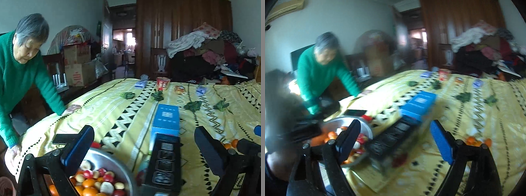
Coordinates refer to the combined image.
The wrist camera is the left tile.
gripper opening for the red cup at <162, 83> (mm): 112
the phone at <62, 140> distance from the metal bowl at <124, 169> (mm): 337
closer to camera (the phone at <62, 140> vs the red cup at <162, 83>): phone
